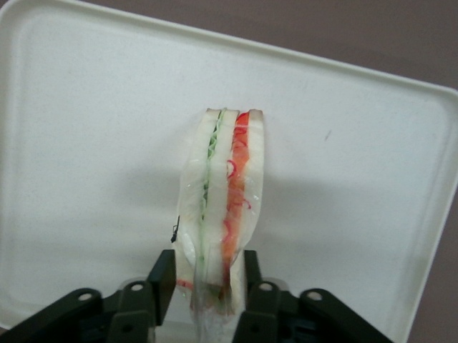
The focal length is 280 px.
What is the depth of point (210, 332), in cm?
15.8
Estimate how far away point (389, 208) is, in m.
0.246
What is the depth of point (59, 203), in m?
0.228
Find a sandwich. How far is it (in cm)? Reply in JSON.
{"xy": [220, 207], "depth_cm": 16.6}
